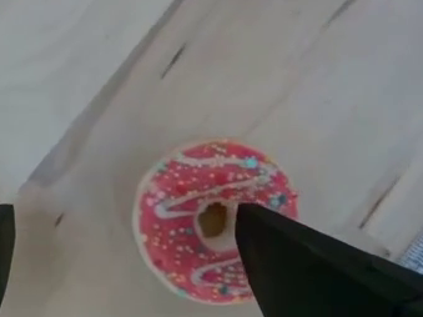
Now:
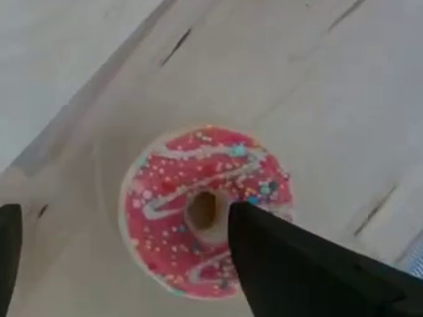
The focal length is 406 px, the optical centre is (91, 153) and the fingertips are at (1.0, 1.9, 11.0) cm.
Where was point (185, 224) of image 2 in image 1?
[193, 228]
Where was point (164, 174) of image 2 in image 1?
[178, 177]
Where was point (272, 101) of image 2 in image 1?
[269, 106]
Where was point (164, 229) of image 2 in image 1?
[172, 228]
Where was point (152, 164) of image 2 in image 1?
[169, 167]
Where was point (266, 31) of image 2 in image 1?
[259, 39]
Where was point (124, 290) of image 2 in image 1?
[137, 291]
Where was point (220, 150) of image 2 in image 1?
[232, 161]
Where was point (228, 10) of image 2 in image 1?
[222, 22]
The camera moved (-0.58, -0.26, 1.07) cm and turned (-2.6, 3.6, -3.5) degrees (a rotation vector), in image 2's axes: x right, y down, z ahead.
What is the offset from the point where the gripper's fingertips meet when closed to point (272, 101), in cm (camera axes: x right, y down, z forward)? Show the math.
Same point in image 1: (269, 106)
Lens distortion: small
Corrected for the turn = (269, 106) rotated by (2.6, -3.6, 3.5) degrees = (243, 99)
Disparity in x = 243 - 272 = -29 px
Pixels from centre = 243 - 91 = 152 px
Depth = (focal length * move right - pixels from centre * move ahead) / disparity = (406 * (-0.58) - 152 * 1.07) / (-29) = (-235.48 - 162.64) / (-29) = -398.12 / (-29) = 13.7 cm
Right of the camera = (x - centre x) * depth / focal length = (272 - 91) * 13.7 / 406 = 6.1 cm
Down from the camera = (y - centre y) * depth / focal length = (101 - 153) * 13.7 / 406 = -1.8 cm
From the fingertips = (right, down, depth) - fingertips = (6.1, -1.8, 13.7) - (1.0, 1.9, 11.0) = (5.1, -3.7, 2.7) cm
Is that point where the fingertips would close? no
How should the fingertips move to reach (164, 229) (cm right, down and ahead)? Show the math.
Same point in image 1: (172, 228)
Lens distortion: small
Corrected for the turn = (172, 228) rotated by (2.6, -3.6, 3.5) degrees = (141, 212)
Disparity in x = 141 - 164 = -23 px
Pixels from centre = 141 - 91 = 50 px
Depth = (focal length * move right - pixels from centre * move ahead) / disparity = (406 * (-0.58) - 50 * 1.07) / (-23) = (-235.48 - 53.5) / (-23) = -288.98 / (-23) = 12.6 cm
Right of the camera = (x - centre x) * depth / focal length = (164 - 91) * 12.6 / 406 = 2.3 cm
Down from the camera = (y - centre y) * depth / focal length = (229 - 153) * 12.6 / 406 = 2.4 cm
From the fingertips = (right, down, depth) - fingertips = (2.3, 2.4, 12.6) - (1.0, 1.9, 11.0) = (1.3, 0.5, 1.6) cm
Is that point where the fingertips would close? maybe
